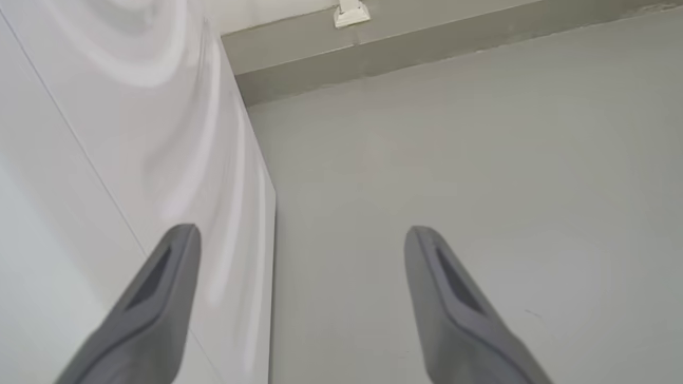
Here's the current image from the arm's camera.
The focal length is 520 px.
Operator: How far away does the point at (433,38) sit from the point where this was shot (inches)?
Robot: Depth: 40.5 inches.
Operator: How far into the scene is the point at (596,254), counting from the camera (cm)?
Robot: 60.8 centimetres from the camera.
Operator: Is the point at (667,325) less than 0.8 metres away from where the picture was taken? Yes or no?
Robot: Yes.
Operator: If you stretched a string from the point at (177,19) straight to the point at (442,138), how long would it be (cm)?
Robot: About 48.6 centimetres apart.
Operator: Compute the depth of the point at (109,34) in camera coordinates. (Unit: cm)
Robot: It's about 32.5 centimetres away.
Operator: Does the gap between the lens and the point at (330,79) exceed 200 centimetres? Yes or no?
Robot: No.
